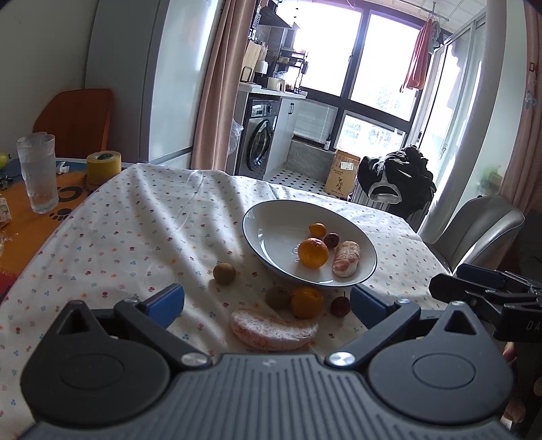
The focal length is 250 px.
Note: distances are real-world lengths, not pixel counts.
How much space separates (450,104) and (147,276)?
223.7cm

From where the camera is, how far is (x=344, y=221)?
1.399 ft

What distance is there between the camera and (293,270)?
33.7 cm

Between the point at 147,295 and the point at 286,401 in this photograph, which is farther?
the point at 147,295

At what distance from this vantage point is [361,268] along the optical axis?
13.68 inches

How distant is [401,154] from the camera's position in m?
1.201

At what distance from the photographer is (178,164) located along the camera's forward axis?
3.732 ft

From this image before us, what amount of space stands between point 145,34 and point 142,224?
86.0 centimetres

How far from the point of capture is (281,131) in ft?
7.737

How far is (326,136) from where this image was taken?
9.025ft

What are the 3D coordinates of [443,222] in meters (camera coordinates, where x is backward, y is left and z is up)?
(-1.160, -0.978, 0.016)

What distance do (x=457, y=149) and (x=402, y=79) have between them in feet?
5.283

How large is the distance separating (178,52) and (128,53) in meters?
0.220

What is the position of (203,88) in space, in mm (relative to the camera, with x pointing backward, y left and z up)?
(-1064, 313, 666)

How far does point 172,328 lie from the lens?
0.228 m

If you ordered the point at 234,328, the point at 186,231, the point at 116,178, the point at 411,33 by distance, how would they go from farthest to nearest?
the point at 411,33 → the point at 116,178 → the point at 186,231 → the point at 234,328

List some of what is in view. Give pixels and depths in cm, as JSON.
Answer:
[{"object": "tablecloth", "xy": [136, 230], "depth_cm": 33.8}, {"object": "peeled segment", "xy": [346, 258], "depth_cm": 35.1}, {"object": "red fruit", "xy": [339, 306], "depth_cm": 28.6}]

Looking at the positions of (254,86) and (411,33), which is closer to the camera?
(254,86)
